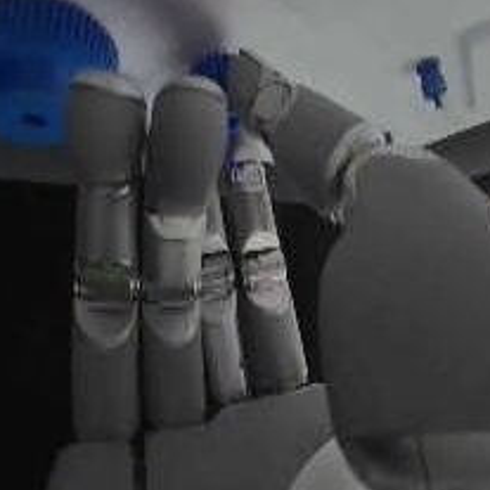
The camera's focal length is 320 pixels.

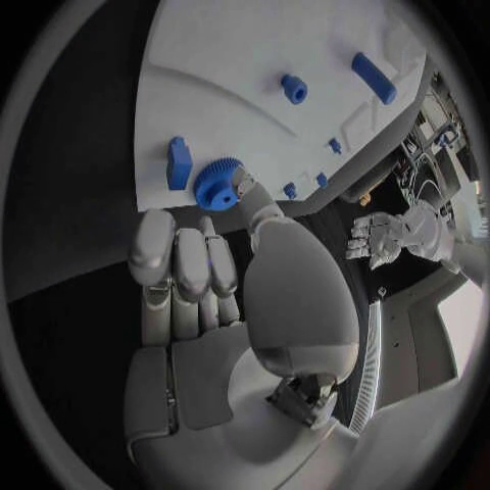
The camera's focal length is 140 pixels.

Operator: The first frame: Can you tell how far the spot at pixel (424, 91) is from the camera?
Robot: 14.0 centimeters
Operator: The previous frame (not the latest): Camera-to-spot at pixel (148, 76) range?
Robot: 12.7 centimeters
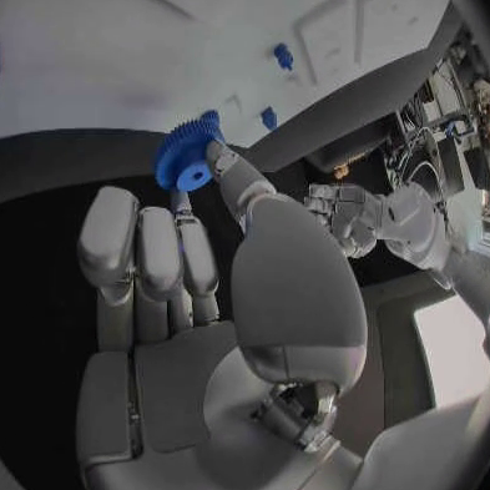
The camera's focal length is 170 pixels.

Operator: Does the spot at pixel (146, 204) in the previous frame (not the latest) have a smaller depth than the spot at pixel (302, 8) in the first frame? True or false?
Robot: false
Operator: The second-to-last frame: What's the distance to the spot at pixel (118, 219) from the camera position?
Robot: 12.6 centimeters
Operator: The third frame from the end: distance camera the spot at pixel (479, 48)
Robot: 11.3 centimeters
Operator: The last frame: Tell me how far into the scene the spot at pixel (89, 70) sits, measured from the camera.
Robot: 5.2 centimeters
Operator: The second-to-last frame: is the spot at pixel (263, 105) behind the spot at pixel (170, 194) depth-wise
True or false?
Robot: false
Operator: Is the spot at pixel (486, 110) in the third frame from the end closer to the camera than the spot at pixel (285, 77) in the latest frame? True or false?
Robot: false
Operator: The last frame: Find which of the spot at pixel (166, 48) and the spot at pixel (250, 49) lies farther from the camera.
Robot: the spot at pixel (250, 49)
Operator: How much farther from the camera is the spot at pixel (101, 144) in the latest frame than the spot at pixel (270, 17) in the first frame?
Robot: 2.1 centimeters
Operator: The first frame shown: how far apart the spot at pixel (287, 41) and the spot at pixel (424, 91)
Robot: 8.0 centimeters
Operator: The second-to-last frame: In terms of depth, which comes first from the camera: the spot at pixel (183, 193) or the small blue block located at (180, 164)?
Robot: the small blue block located at (180, 164)
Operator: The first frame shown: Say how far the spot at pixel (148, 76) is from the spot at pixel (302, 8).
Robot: 7.1 centimeters
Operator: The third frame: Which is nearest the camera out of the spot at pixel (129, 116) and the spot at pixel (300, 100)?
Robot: the spot at pixel (129, 116)
